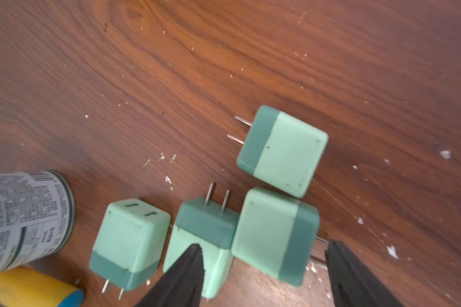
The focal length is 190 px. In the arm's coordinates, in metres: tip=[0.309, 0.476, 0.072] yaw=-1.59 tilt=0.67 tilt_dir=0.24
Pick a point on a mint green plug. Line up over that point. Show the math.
Mint green plug: at (278, 225)
Going straight down, the gripper lands at: (267, 240)
Error right in the image ≈ 0.007 m
Error up in the image ≈ 0.008 m
Image right, in the arm's axes = (cos(yaw), sin(yaw)) = (cos(-1.59), sin(-1.59)) = (-0.019, -1.000)
Image up, in the arm's axes = (-sin(yaw), cos(yaw)) = (1.000, -0.019)
Move = error right × image right + error up × image up = 0.007 × (-0.019, -1.000) + 0.008 × (1.000, -0.019) = (0.008, -0.007) m
Goal = tip + move = (0.309, 0.476) + (0.008, -0.007) = (0.317, 0.469) m
Distance to move = √(0.008² + (-0.007)²) = 0.011 m
Lined up before the move (within 0.02 m)? 0.011 < 0.02, so yes
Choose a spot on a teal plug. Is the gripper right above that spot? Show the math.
Teal plug: at (128, 247)
Going straight down, the gripper lands at: (267, 240)
Error right in the image ≈ -0.098 m
Error up in the image ≈ -0.010 m
Image right, in the arm's axes = (cos(yaw), sin(yaw)) = (cos(-1.59), sin(-1.59)) = (-0.019, -1.000)
Image up, in the arm's axes = (-sin(yaw), cos(yaw)) = (1.000, -0.019)
Move = error right × image right + error up × image up = -0.098 × (-0.019, -1.000) + (-0.010) × (1.000, -0.019) = (-0.008, 0.098) m
Goal = tip + move = (0.309, 0.476) + (-0.008, 0.098) = (0.301, 0.574) m
Distance to move = √((-0.008)² + 0.098²) = 0.098 m
Lined up (within 0.02 m)? 0.098 ≥ 0.02, so no
